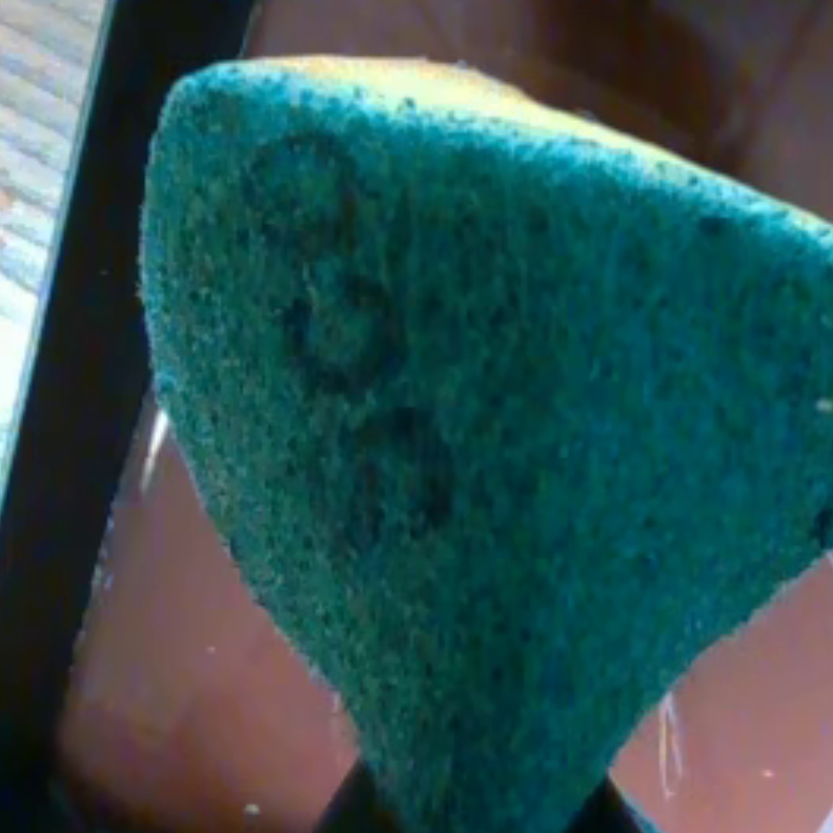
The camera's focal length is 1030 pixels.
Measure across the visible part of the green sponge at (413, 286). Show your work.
True size ≈ 5.4 cm
Edges: (215, 69), (730, 633)
Size in the image = sqrt((730 - 215)^2 + (633 - 69)^2) = 764 px
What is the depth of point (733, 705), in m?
0.203
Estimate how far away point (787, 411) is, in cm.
6.8
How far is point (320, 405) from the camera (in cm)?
6.9
